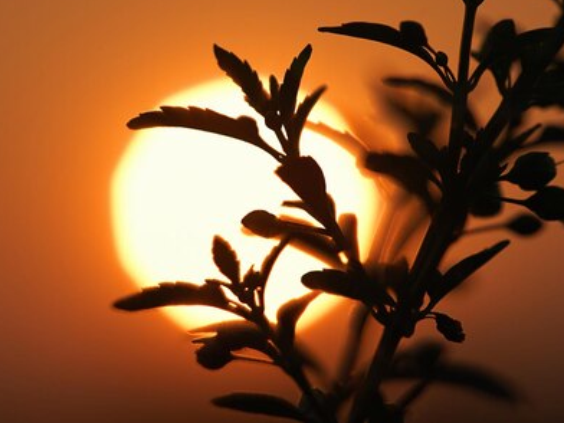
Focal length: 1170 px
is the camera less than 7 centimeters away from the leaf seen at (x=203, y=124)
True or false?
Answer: False
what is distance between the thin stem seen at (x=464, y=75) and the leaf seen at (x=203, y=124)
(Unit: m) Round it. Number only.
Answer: 0.04
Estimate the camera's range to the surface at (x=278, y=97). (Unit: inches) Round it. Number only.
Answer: 6
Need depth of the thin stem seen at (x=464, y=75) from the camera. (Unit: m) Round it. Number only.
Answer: 0.15
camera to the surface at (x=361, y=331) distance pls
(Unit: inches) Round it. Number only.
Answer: 7
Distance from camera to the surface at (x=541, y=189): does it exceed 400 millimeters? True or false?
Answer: False
